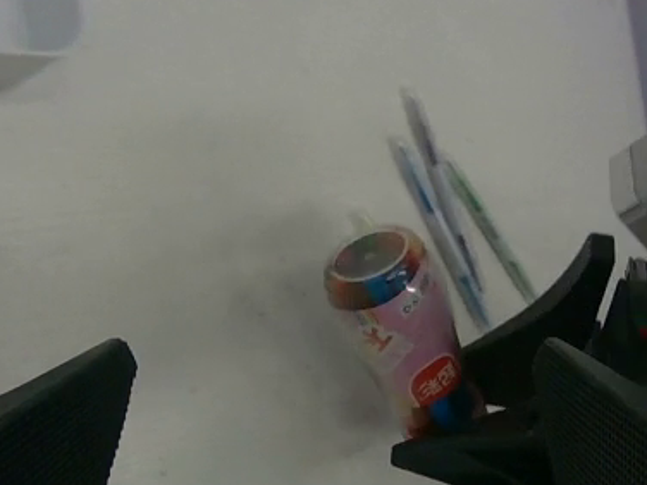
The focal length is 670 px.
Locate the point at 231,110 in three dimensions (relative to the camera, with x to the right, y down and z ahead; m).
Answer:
(-0.043, -0.062, 0.321)

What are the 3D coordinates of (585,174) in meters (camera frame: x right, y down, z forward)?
(0.243, -0.063, 0.611)

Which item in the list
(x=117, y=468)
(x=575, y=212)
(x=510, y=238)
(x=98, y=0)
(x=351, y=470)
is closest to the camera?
(x=117, y=468)

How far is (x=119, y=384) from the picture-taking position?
139mm

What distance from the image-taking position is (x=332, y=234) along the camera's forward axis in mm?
359

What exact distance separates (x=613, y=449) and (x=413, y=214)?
31.8 cm

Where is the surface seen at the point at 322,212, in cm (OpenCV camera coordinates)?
(0.0, -1.6, 35.6)

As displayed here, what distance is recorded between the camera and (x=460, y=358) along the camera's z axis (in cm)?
31.2

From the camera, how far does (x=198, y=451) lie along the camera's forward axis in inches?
11.16

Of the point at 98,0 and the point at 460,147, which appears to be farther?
the point at 460,147

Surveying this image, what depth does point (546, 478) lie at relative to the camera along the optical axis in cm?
26.9

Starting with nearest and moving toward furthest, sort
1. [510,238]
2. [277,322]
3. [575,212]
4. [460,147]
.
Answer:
1. [277,322]
2. [460,147]
3. [510,238]
4. [575,212]

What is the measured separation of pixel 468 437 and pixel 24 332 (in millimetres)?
182

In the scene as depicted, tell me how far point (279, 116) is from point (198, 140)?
5.4cm

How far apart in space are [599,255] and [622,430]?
0.199 meters

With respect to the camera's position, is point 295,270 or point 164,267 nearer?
point 164,267

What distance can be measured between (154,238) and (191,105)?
64 mm

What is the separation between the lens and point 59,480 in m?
0.113

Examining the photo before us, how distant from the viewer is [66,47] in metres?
0.229

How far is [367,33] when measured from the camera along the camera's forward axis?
0.403 m

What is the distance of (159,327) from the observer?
278 mm

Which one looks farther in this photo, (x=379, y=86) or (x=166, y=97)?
(x=379, y=86)

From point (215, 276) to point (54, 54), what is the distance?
116 millimetres
